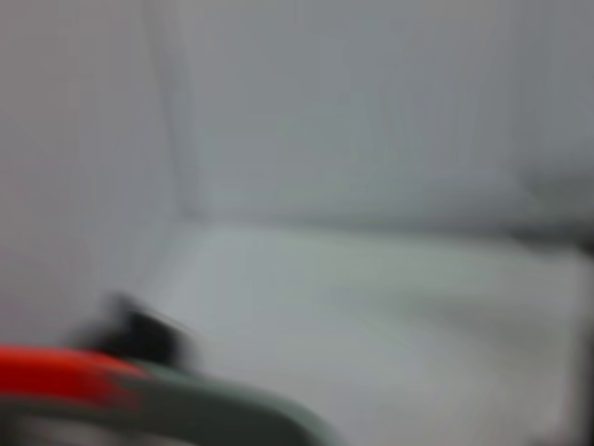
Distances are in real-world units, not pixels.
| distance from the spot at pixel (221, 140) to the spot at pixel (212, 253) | 0.136m |
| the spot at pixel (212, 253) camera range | 0.830m |
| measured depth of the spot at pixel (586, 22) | 0.715m |
